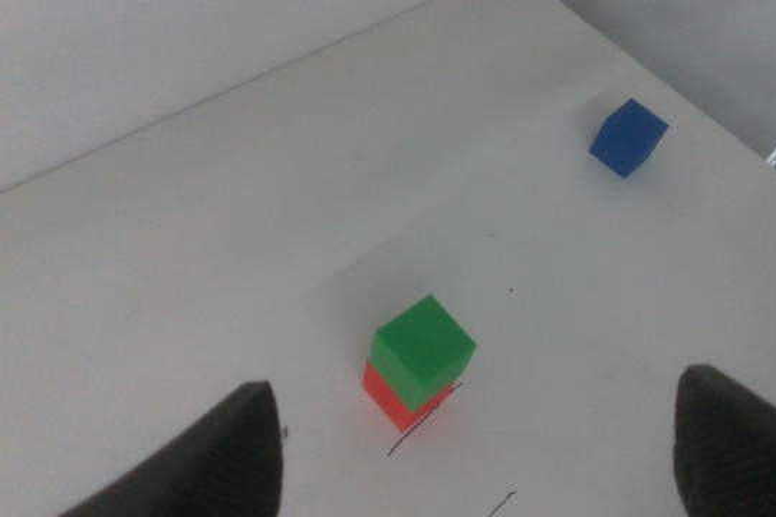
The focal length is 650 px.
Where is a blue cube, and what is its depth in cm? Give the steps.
Position in the image: (634, 128)
Edges: (607, 164), (648, 110)
Span in the image = √((648 − 607)² + (164 − 110)²) = 68 px
True span ≈ 7.1 cm
Depth = focal length × true span ÷ span in the image = 650 × 7.1 ÷ 68 = 67.9 cm
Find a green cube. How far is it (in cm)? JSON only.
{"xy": [423, 349], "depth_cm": 43.6}
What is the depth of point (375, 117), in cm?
68.9
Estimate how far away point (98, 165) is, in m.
0.596
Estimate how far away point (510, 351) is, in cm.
56.2
